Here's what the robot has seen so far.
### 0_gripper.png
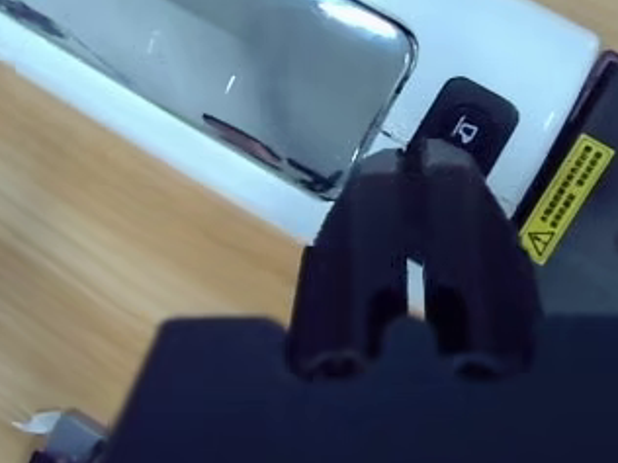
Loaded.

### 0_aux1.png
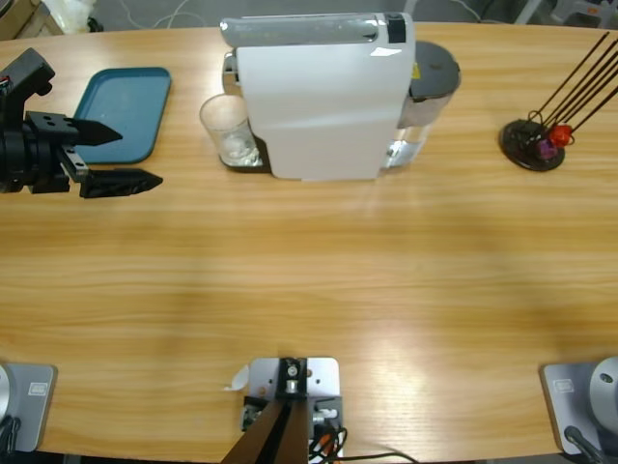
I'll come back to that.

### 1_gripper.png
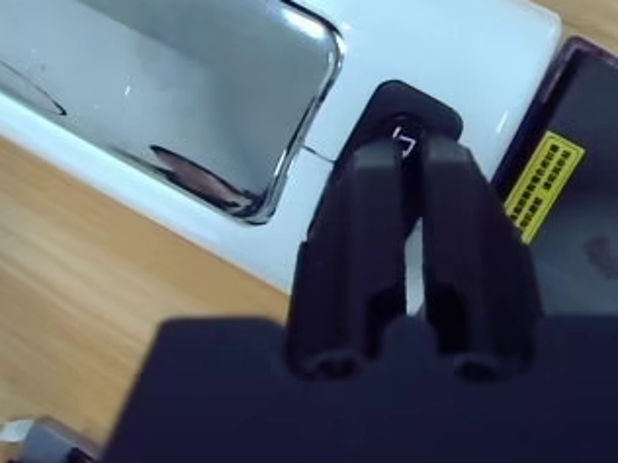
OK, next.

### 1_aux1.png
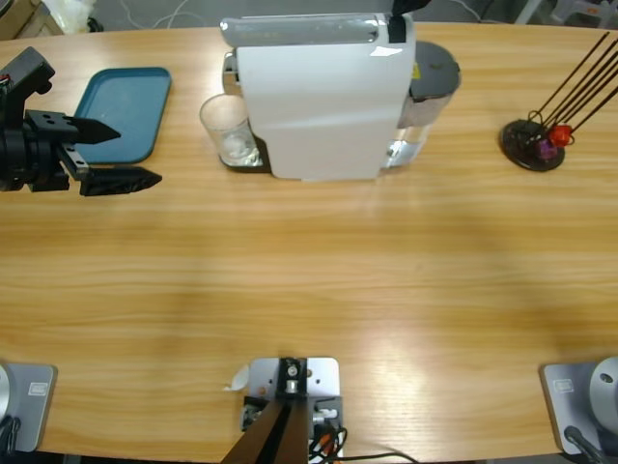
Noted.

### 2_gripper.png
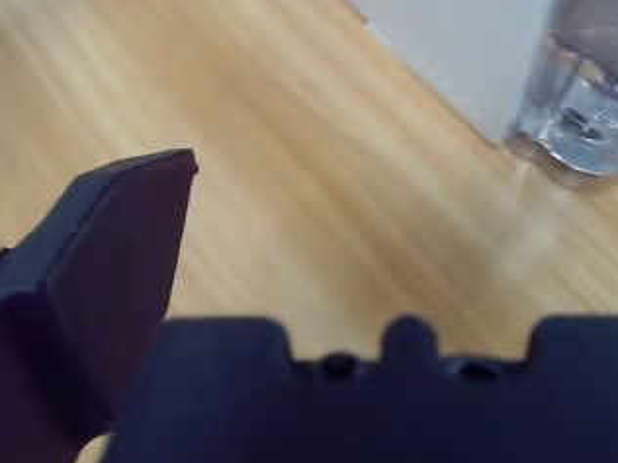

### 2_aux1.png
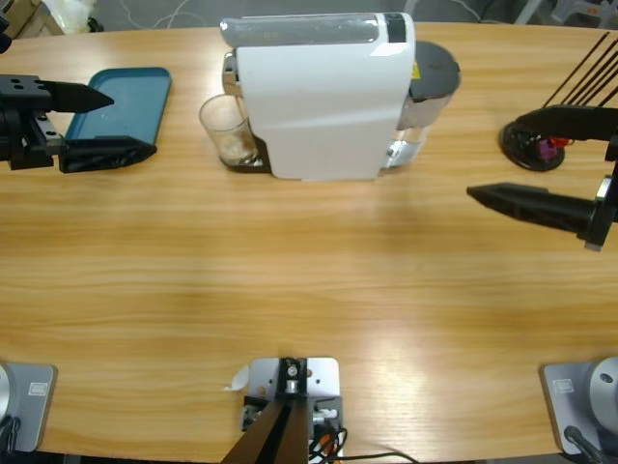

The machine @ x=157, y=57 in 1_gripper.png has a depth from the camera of 0.135 m.
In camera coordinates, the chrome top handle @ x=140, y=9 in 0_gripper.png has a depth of 0.159 m.
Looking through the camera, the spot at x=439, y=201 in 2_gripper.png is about 0.334 m away.
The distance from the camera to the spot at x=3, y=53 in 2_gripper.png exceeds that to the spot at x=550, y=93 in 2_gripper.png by 0.147 m.
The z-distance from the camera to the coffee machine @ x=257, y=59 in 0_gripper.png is 0.151 m.
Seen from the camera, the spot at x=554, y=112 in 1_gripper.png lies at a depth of 0.156 m.
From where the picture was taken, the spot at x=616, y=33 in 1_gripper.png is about 0.286 m away.
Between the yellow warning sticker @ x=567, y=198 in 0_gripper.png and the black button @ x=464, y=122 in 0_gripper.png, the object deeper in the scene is the yellow warning sticker.
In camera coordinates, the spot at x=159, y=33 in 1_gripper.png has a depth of 0.134 m.
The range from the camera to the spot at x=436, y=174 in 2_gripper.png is 0.340 m.
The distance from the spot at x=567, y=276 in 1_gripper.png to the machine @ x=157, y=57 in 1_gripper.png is 0.127 m.
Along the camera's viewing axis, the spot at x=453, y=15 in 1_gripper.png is 0.125 m out.
